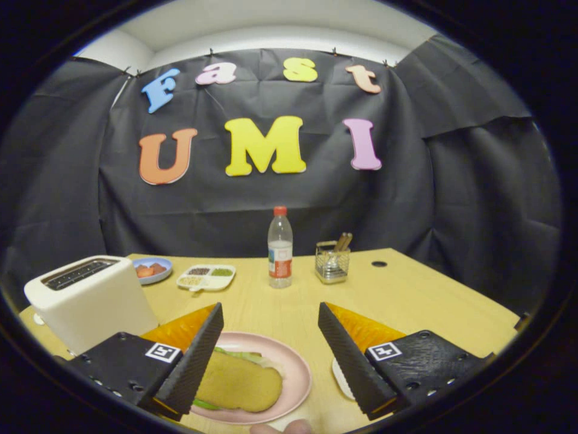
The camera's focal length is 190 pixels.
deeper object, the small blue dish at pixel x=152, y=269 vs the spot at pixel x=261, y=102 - The spot at pixel x=261, y=102.
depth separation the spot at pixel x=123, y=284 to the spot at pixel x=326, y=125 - 67.0 centimeters.
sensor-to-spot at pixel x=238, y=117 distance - 80.5 centimeters.
